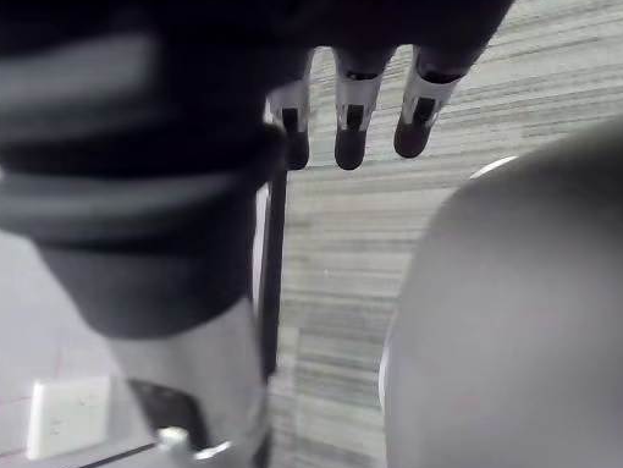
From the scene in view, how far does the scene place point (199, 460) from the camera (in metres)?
0.069

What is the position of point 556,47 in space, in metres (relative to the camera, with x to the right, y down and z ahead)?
(0.388, -0.296, 0.594)

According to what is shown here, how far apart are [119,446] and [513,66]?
0.832 m

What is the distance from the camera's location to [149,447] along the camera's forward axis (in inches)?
20.71

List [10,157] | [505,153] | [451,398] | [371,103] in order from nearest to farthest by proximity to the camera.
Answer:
[10,157] < [371,103] < [451,398] < [505,153]

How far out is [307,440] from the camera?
665 millimetres

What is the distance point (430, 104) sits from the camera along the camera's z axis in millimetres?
121

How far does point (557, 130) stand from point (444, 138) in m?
0.168

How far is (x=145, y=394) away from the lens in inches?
2.31

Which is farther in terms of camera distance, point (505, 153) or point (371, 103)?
point (505, 153)

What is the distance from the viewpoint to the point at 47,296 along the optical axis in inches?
16.38

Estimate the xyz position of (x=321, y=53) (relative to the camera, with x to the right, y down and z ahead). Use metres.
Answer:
(0.023, -0.398, 0.835)

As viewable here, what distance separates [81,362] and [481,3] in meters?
0.532

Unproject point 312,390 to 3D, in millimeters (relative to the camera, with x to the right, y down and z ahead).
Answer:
(1, 297, 682)

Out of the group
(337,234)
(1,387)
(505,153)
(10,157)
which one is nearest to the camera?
(10,157)

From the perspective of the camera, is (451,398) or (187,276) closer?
(187,276)

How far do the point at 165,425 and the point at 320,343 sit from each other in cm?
65.6

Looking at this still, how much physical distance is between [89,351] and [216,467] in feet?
1.551

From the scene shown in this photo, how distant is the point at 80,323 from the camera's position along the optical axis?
1.464 feet

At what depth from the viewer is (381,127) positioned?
0.723m

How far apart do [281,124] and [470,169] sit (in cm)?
58.1

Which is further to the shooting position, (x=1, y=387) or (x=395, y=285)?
(x=395, y=285)

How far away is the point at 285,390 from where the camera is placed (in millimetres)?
710
